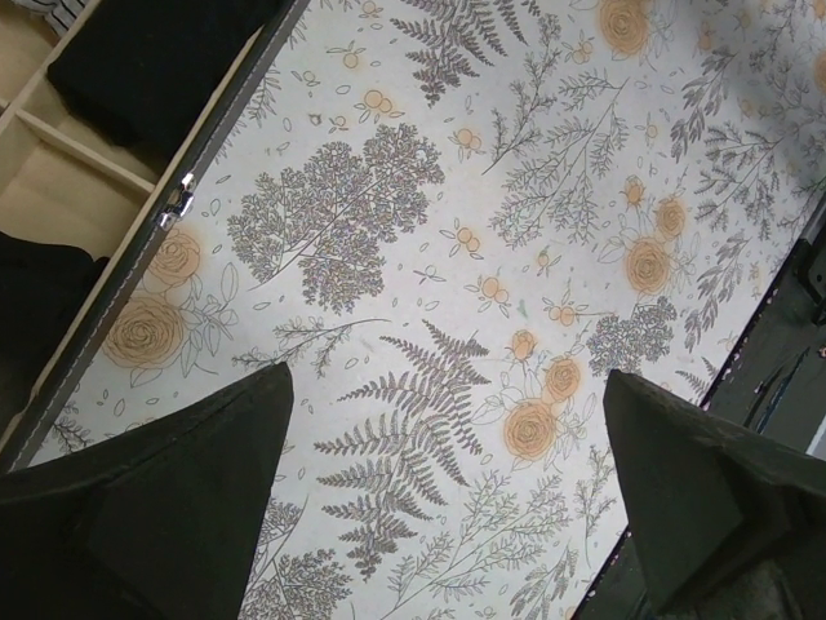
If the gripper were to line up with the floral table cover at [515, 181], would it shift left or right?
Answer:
Right
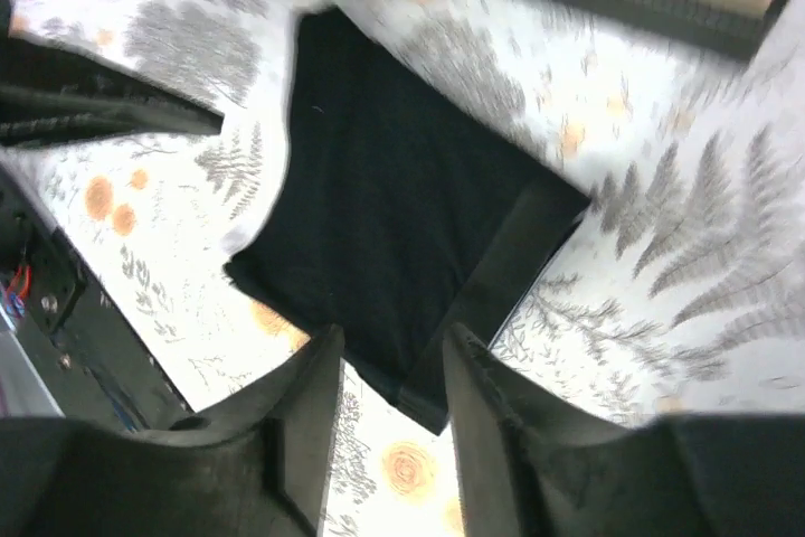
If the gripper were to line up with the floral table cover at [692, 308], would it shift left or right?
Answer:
Right
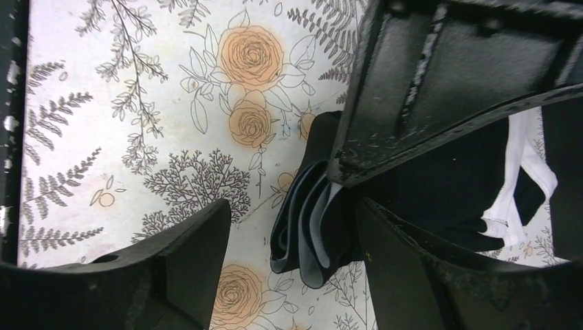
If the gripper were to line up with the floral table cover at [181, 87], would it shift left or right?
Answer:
Left
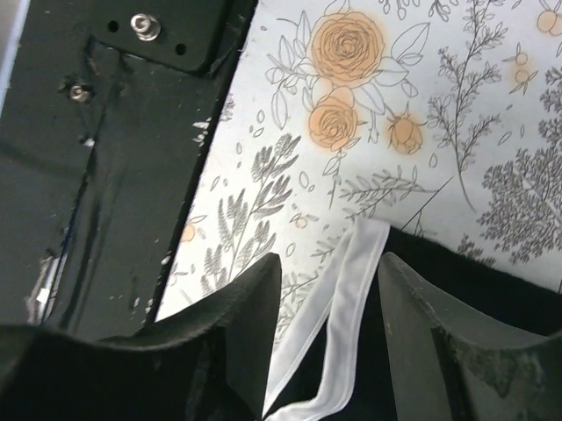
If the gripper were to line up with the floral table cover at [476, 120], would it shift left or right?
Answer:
Right
